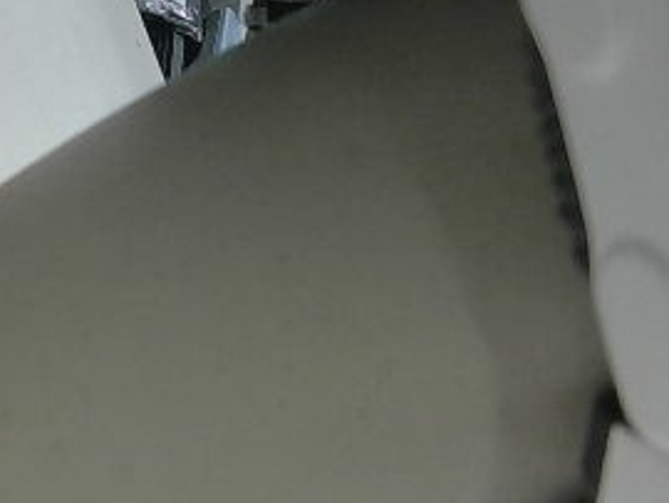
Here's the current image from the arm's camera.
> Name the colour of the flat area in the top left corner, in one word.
White
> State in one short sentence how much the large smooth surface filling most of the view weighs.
The photo can't show how much it weighs.
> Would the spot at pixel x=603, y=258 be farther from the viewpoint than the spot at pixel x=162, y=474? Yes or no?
No.
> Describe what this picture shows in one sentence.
A smooth, dull grey-beige surface fills most of the view, with a pale object along the right edge, a white area at the upper left and a few cluttered items at the top.
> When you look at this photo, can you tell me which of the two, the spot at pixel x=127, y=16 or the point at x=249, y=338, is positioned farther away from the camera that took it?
The spot at pixel x=127, y=16.
